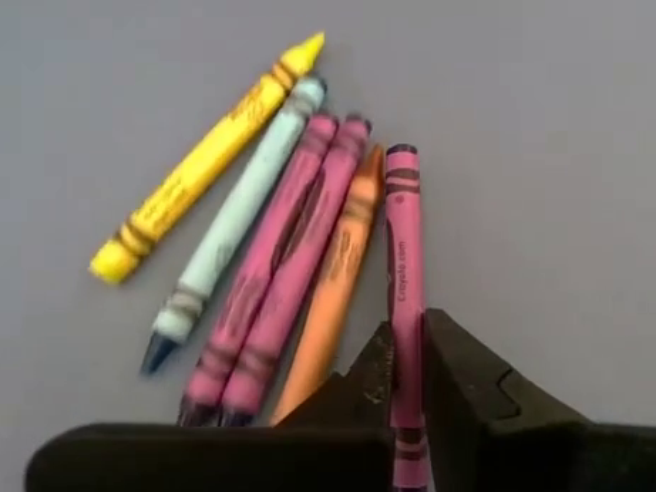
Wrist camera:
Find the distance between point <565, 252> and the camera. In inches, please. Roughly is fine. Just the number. 5
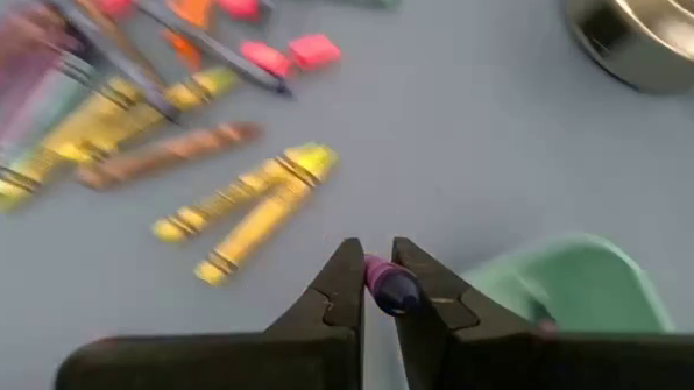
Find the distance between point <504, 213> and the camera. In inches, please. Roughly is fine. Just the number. 8
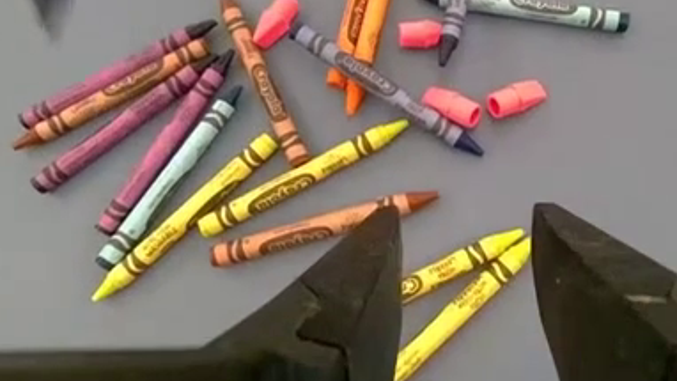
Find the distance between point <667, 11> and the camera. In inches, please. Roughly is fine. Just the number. 9
